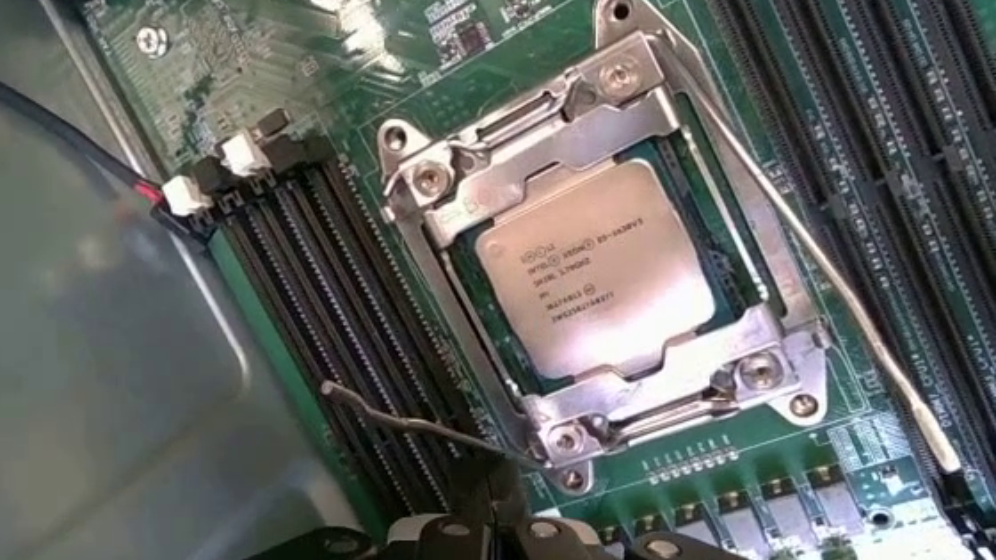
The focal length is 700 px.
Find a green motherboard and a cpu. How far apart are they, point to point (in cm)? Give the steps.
Green motherboard: pixel (269, 41), depth ≈ 17.0 cm
Cpu: pixel (614, 288), depth ≈ 15.3 cm
Offset in the image plane ≈ 10.0 cm
Depth offset = 17.0 − 15.3 = 1.7 cm
Distance = √(offset in the image plane² + depth offset²) = √(10.0² + 1.7²) = 10.1 cm
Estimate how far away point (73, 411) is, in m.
0.14
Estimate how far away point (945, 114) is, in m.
0.13
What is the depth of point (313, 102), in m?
0.17
